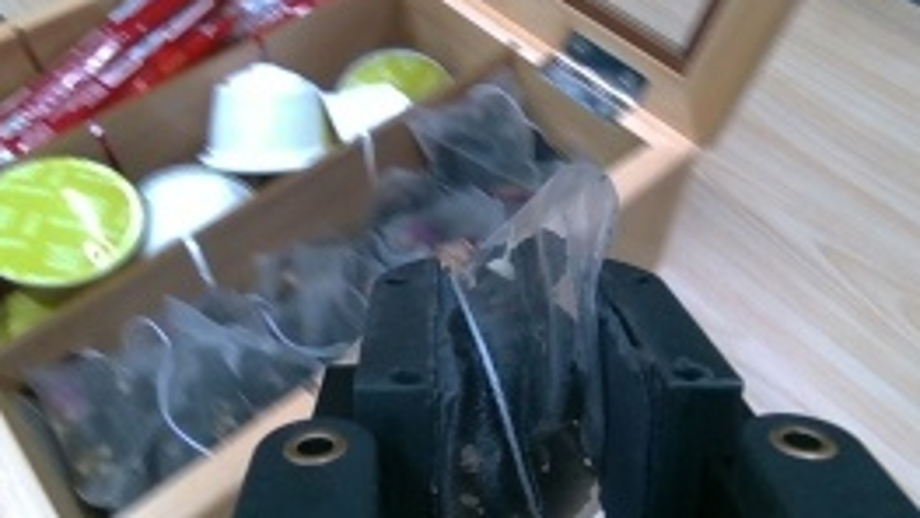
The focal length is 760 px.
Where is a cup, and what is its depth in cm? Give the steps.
Pixel: (271, 134)
Edges: (211, 119), (323, 119)
Size in the image = 323 − 211 = 112 px
Physical size ≈ 4.1 cm
Distance from the camera = focal length × physical size ÷ size in the image = 760 × 4.1 ÷ 112 = 27.8 cm
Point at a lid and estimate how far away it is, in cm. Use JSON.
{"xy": [54, 215], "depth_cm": 24.8}
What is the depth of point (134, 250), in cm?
25.1
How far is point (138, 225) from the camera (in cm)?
25.5
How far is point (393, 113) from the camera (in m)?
0.264
